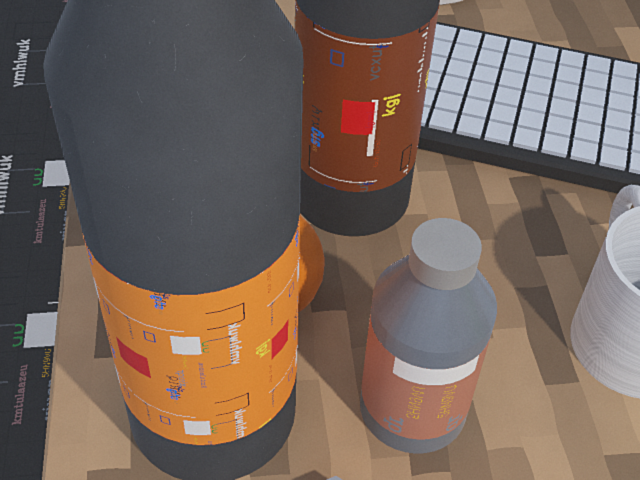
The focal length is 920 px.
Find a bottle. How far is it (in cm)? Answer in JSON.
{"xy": [427, 339], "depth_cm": 40.6}
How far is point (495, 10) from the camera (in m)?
0.736
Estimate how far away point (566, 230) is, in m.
0.583
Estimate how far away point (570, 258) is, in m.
0.568
